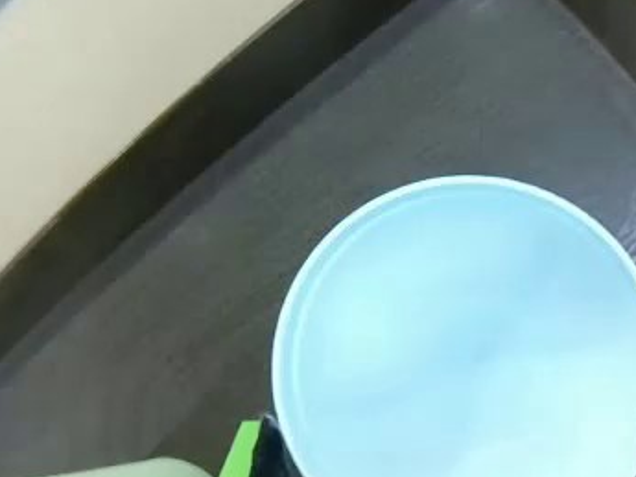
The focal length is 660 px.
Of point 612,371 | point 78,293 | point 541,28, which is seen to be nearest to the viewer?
point 612,371

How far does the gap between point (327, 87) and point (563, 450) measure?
0.16 metres

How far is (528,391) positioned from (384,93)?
0.419 ft

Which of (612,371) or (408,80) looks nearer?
(612,371)

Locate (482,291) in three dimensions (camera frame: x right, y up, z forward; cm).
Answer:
(4.6, -1.5, 18.4)

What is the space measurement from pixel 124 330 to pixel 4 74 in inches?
6.05

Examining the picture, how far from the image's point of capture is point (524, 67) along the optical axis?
234 millimetres

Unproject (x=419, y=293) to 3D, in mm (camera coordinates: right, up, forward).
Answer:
(29, -16, 189)

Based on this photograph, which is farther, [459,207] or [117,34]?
[117,34]

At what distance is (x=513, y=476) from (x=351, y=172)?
0.13m

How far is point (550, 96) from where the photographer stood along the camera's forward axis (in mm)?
230

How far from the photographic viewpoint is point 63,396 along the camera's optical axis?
283mm

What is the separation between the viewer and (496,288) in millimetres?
183

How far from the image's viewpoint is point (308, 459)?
18.8 centimetres

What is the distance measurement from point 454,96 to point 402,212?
76 millimetres

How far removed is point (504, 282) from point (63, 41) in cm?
24.5

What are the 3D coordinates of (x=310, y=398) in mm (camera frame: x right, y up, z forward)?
(-3, -47, 193)

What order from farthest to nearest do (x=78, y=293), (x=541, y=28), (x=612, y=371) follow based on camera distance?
(x=78, y=293) > (x=541, y=28) > (x=612, y=371)

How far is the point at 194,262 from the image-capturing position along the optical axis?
0.27 metres

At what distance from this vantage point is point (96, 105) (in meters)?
0.29

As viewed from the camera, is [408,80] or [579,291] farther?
[408,80]

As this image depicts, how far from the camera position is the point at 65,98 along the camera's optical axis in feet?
0.99

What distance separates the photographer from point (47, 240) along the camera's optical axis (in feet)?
0.88
